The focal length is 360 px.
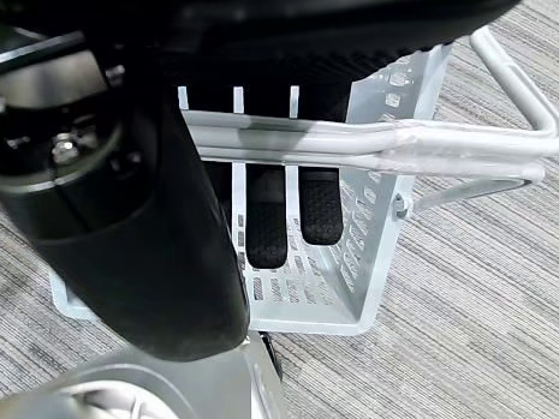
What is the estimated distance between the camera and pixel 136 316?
0.07 meters

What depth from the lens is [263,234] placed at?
128mm

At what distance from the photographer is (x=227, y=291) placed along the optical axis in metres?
0.09

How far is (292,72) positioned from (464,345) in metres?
0.68

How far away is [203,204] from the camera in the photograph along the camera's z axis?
0.07 meters

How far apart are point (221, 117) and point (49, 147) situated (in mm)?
58

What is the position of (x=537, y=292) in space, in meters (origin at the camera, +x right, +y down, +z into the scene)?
(0.434, 0.139, 0.667)

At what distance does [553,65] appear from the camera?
0.79m

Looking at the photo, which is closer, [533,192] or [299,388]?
[299,388]

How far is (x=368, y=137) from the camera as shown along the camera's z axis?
0.10 metres

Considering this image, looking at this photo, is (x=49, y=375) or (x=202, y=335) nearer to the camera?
(x=202, y=335)

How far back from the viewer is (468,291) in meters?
0.66

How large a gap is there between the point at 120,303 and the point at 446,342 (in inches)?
26.25

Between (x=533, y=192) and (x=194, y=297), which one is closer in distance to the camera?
(x=194, y=297)

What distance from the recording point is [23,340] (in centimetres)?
55.7

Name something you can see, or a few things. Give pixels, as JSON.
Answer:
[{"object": "white basket handles", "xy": [434, 143]}]

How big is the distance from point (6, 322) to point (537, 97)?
0.72 m

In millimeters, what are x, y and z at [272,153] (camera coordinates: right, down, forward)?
(-2, -16, 104)
